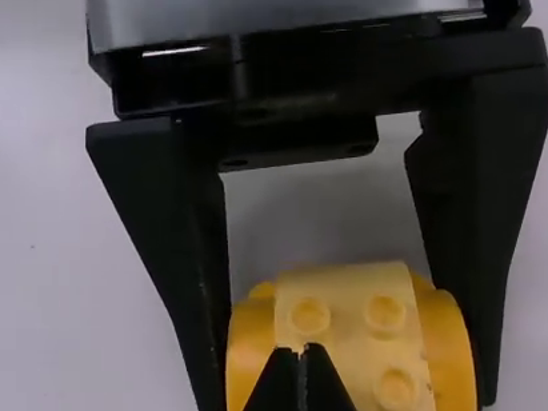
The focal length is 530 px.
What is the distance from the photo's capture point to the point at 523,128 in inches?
4.23

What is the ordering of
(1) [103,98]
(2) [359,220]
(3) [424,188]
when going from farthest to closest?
1. (1) [103,98]
2. (2) [359,220]
3. (3) [424,188]

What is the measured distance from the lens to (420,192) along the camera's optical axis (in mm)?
139

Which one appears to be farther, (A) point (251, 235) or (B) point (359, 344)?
(A) point (251, 235)

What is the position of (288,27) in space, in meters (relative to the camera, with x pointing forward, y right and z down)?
(0.080, 0.002, -0.028)

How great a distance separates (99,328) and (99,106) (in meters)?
0.108

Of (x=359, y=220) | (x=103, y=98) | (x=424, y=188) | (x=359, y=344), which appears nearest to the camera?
(x=359, y=344)

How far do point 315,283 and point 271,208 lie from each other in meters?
0.066

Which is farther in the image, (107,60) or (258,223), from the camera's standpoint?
(258,223)

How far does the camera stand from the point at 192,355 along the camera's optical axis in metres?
0.121

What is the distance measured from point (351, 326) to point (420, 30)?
2.48 inches

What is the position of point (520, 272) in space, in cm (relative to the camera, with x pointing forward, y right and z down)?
(15.3, 7.3, 2.0)

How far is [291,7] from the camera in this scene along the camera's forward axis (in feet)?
0.260

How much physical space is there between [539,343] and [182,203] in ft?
0.336

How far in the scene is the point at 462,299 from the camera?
0.126 metres

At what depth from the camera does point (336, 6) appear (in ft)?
0.261

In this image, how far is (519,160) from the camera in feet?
0.360

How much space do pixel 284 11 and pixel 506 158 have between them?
0.197ft

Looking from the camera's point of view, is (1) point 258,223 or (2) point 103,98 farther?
(2) point 103,98

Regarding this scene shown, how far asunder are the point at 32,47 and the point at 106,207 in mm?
127

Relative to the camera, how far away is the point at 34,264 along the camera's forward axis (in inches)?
6.97

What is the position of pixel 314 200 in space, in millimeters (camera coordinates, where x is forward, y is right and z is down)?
(180, 14, -2)

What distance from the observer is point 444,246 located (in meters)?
0.129
